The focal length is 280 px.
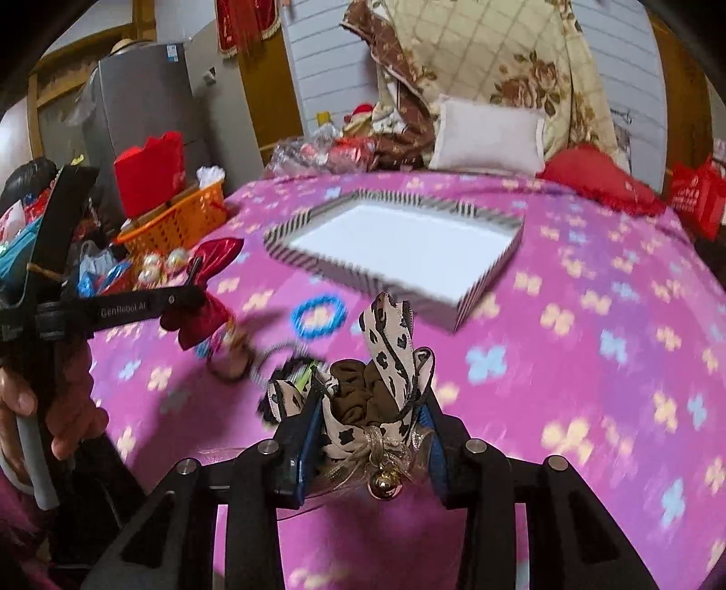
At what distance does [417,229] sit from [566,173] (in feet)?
1.932

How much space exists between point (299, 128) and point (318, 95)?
0.212 m

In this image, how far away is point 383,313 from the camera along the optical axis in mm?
112

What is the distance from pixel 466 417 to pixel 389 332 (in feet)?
0.391

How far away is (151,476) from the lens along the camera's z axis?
169mm

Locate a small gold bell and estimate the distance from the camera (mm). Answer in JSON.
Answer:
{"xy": [385, 484], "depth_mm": 97}

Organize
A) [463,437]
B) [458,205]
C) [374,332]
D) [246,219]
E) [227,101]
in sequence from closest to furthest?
[463,437], [374,332], [458,205], [246,219], [227,101]

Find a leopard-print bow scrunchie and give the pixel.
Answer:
(386, 386)

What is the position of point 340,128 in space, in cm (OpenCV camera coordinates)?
(-10.6, -83.7, 99.5)

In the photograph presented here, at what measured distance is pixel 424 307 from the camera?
0.841 ft

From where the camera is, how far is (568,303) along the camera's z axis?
0.251m

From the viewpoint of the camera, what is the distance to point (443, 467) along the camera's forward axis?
69 mm

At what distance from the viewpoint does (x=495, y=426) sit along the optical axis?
0.574 feet

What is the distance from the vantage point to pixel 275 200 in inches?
27.78

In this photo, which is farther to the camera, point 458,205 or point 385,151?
point 385,151

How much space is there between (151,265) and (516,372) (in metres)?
0.635

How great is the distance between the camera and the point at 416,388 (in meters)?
0.104

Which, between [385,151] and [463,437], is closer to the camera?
[463,437]

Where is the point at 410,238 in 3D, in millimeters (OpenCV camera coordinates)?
(66, -124, 396)
